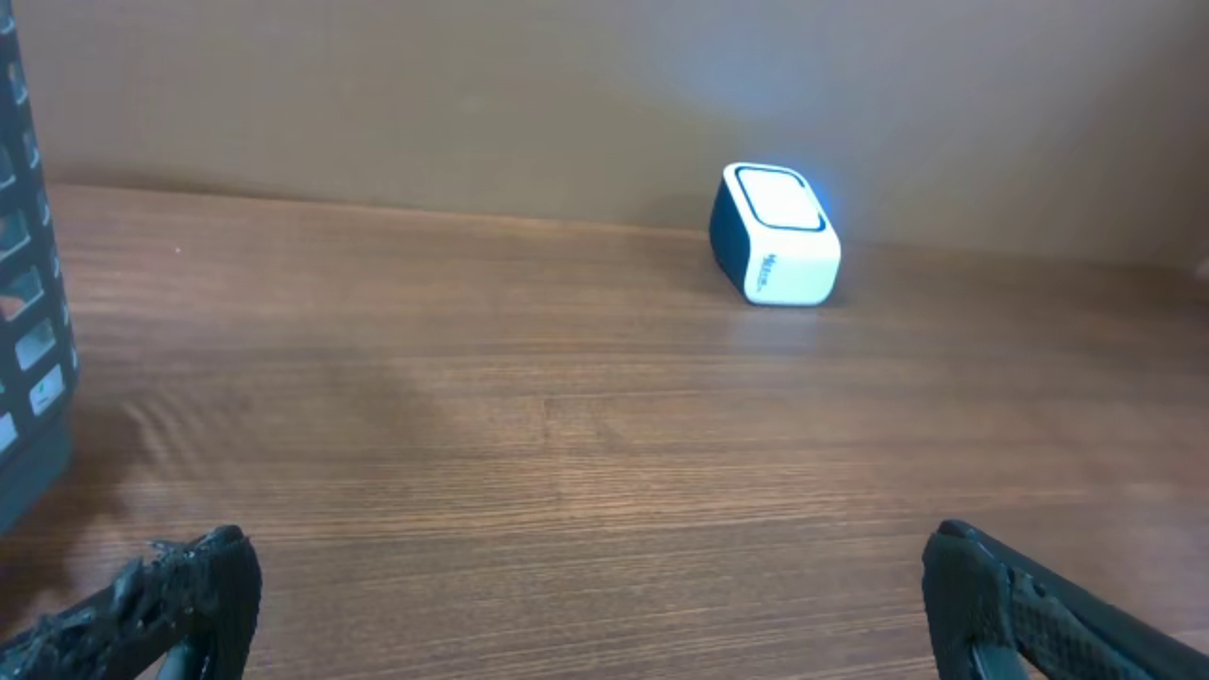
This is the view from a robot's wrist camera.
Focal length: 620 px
Would you mind estimating how wide the scanner at (775, 233) is?
(A) 11.4 cm
(B) 24.1 cm

A

Depth estimate for the scanner at (775, 233), please.
(A) 30.1 cm
(B) 17.7 cm
(C) 51.2 cm
(D) 87.2 cm

C

